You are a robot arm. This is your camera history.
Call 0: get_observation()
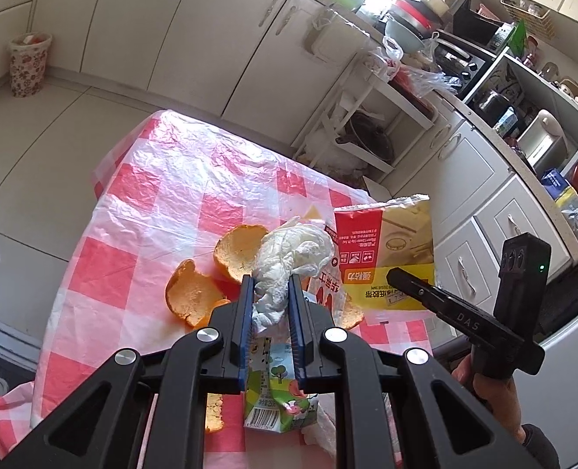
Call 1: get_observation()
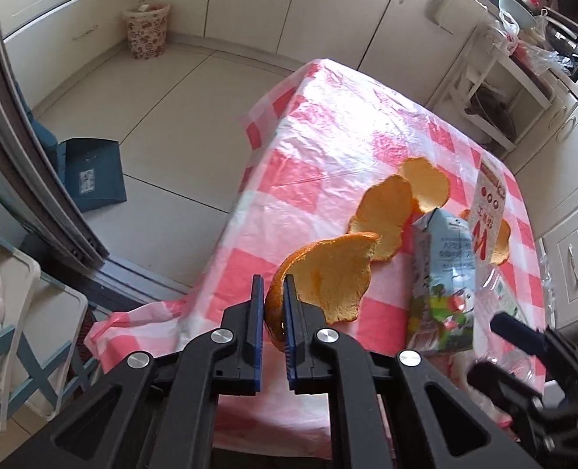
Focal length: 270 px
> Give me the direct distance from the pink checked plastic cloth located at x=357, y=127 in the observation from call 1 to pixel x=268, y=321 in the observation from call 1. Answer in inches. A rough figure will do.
11
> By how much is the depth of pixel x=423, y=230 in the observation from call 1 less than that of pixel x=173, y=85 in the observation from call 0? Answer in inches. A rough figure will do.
29
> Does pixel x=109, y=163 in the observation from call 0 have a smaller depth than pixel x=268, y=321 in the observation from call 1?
No
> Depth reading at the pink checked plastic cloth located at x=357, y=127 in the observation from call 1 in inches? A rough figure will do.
12
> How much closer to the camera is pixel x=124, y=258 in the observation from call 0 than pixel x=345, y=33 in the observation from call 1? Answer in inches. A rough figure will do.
26
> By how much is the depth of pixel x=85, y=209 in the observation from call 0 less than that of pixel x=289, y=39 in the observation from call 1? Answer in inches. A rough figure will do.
13
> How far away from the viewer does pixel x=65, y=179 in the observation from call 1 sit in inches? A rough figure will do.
23
